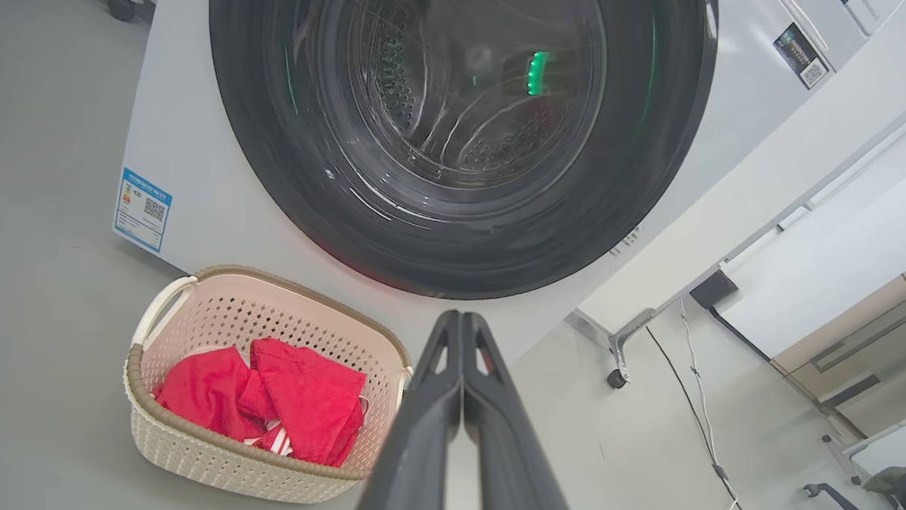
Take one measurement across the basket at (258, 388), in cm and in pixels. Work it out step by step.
True size ≈ 22.7 cm
Endpoints: (221, 487), (298, 286)
Size in the image = sqrt((298 - 221)^2 + (487 - 286)^2) = 215 px
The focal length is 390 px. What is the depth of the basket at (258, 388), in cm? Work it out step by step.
Distance from the camera = focal length * true size / size in the image = 390 * 22.7 / 215 = 41.2 cm
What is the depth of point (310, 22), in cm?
37.5
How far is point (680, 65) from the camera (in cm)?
34.9
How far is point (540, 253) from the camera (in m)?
0.443
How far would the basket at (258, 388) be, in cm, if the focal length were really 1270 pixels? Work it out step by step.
Distance from the camera = focal length * true size / size in the image = 1270 * 22.7 / 215 = 134.1 cm
